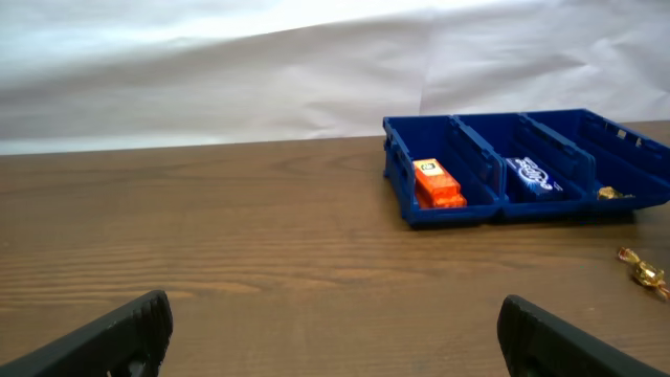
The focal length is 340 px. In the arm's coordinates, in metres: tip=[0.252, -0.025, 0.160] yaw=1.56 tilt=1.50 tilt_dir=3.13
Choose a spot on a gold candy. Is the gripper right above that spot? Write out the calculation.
Gold candy: pixel (647, 273)
Where the gripper would land: below the image
Error right in the image ~ 0.281 m
Error up in the image ~ 0.178 m
Image right, in the arm's axes = (cos(yaw), sin(yaw)) = (cos(1.56), sin(1.56)) = (0.011, 1.000)
Image up, in the arm's axes = (-sin(yaw), cos(yaw)) = (-1.000, 0.011)
Move = error right * image right + error up * image up = 0.281 * (0.011, 1.000) + 0.178 * (-1.000, 0.011) = (-0.175, 0.283) m
Target = tip + move = (0.252, -0.025) + (-0.175, 0.283) = (0.077, 0.258) m
Distance to move = sqrt((-0.175)**2 + 0.283**2) = 0.333 m
Lined up (within 0.02 m)? 0.333 >= 0.02, so no
